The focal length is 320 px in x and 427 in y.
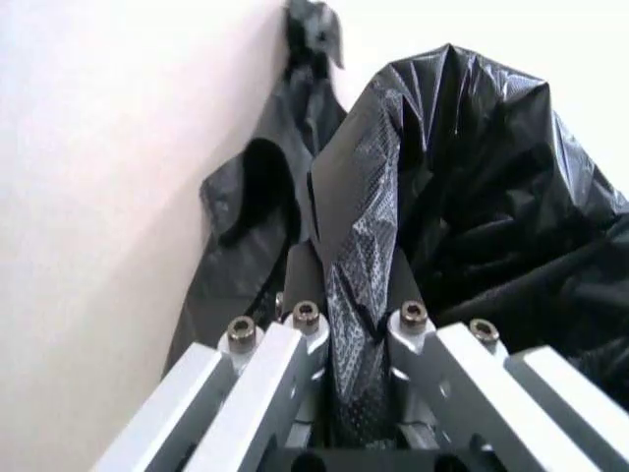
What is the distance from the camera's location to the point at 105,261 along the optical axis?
12.79 inches

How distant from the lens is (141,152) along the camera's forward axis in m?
0.326

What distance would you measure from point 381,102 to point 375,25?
38.8 cm

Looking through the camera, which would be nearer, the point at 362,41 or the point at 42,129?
the point at 42,129

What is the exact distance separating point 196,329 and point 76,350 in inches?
4.68

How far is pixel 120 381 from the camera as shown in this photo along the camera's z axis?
0.353 metres

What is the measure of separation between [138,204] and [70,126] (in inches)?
3.03

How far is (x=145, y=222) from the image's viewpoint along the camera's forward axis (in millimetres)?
341

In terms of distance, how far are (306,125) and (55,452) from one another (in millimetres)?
372

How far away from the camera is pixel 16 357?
0.297 metres

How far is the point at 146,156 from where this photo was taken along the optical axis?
0.329 meters

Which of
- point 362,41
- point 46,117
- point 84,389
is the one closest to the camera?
point 46,117

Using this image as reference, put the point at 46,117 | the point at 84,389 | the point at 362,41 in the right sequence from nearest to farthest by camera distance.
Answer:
the point at 46,117
the point at 84,389
the point at 362,41

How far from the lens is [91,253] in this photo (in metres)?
0.317

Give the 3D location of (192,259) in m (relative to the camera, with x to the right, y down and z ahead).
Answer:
(-0.141, 0.019, 0.377)

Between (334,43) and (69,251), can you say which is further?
(334,43)

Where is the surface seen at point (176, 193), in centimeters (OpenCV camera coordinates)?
(-15.0, -3.7, 35.3)

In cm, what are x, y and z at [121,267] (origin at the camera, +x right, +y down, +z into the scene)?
(-20.0, 2.4, 33.4)

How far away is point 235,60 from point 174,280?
202mm

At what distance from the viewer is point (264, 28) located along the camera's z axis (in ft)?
1.226

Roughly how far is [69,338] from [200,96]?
22.9cm

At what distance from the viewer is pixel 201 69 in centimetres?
34.4

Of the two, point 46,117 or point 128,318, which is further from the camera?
point 128,318
